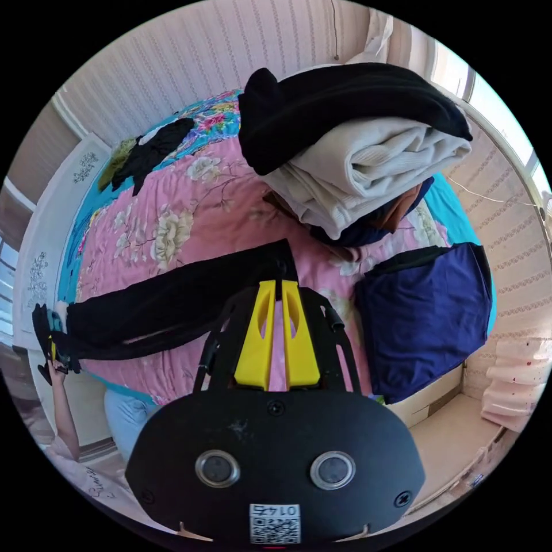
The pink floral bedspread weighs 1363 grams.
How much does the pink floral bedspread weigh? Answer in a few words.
1363 grams

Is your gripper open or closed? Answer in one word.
Closed

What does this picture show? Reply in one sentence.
A gripper with yellow fingers is held over a bed with a pink floral cover, where dark garments are laid out beside a stack of folded clothes.

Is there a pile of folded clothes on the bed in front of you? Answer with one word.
Yes

From the camera, how far is the black long pants near (172,307), in centimetres? Answer in JSON.
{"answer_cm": 31.2}

